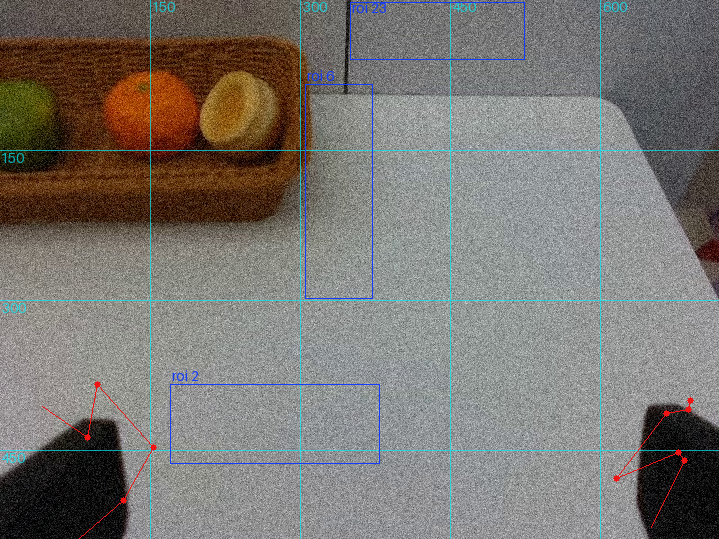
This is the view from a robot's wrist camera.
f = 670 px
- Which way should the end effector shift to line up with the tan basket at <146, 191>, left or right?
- From what I can see, left.
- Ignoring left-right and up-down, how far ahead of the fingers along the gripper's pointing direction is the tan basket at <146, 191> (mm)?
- 370 mm along the approach axis.
